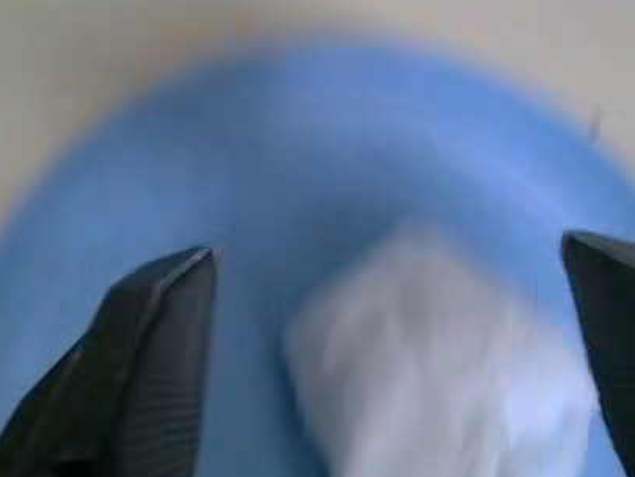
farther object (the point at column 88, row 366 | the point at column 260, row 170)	the point at column 260, row 170
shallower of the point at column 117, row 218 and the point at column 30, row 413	the point at column 30, row 413
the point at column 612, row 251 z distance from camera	8.7cm
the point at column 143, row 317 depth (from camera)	7.0cm
